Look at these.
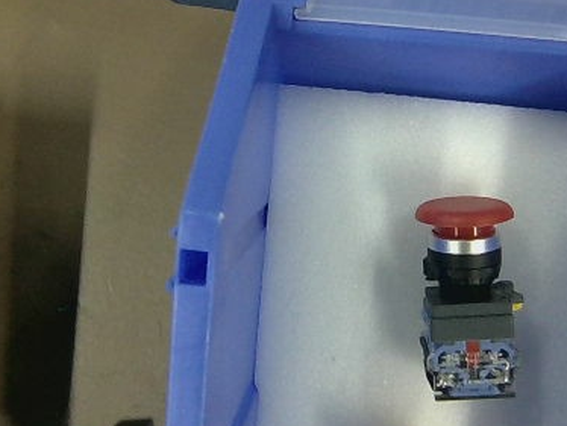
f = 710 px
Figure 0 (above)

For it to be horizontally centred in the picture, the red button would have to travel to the left.
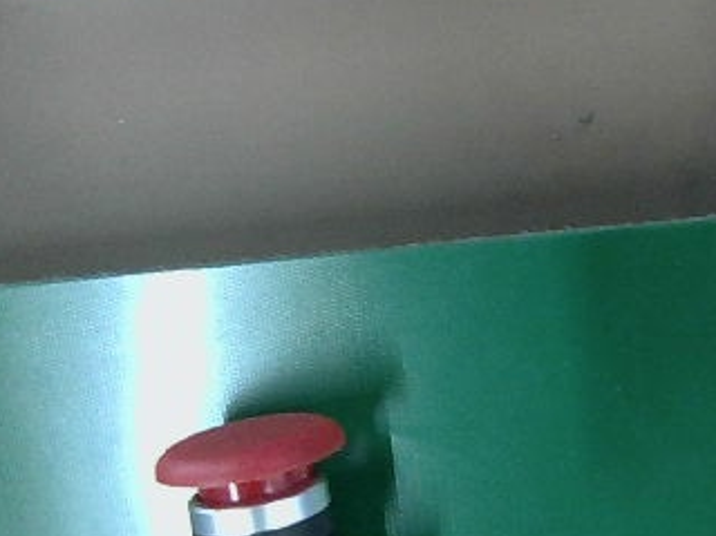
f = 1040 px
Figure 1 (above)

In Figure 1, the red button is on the left.
